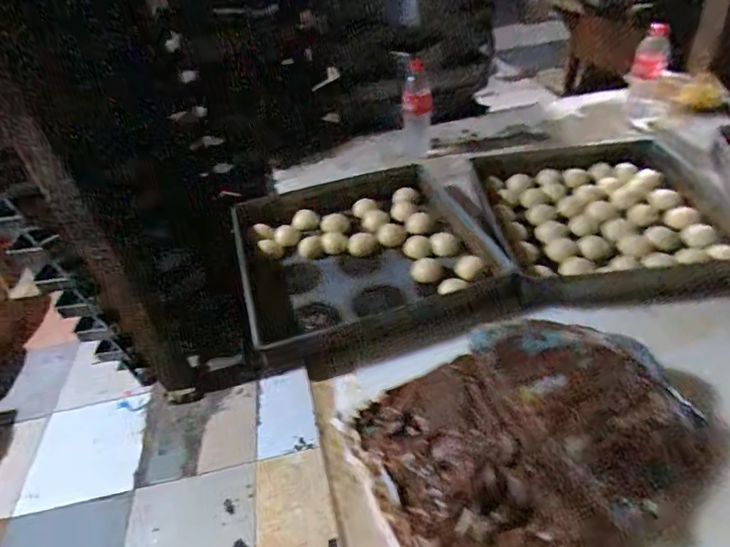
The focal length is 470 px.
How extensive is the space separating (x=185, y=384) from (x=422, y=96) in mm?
1460

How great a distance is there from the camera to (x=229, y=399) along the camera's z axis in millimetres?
1837

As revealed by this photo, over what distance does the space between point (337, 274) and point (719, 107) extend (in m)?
1.11

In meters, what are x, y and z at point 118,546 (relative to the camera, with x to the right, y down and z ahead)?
(-0.814, 0.900, 1.553)

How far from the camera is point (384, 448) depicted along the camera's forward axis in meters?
0.58

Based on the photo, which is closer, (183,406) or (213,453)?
(213,453)

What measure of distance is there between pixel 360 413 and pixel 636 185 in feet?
2.51

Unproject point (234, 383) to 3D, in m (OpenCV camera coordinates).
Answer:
(-0.524, 0.443, 1.893)

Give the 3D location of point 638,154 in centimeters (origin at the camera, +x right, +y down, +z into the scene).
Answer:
(62.9, -27.4, 107.5)

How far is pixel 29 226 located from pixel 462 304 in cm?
145.9

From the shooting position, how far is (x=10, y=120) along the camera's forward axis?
45.61 inches

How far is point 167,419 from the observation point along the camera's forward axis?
1.83m

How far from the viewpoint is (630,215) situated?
903mm

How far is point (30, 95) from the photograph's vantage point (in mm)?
1042

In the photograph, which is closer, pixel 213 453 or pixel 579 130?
pixel 579 130

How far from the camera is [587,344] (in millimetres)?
587

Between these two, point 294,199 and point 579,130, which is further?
point 579,130

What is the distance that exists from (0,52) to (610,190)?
127.5 centimetres

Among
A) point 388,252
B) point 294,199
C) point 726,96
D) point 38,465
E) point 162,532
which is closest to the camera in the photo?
point 388,252

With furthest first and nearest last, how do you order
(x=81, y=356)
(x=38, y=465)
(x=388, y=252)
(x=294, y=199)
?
(x=81, y=356) → (x=38, y=465) → (x=294, y=199) → (x=388, y=252)

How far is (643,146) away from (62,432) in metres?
2.20

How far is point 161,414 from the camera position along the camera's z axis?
1.83m

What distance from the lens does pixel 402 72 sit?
1.08 m
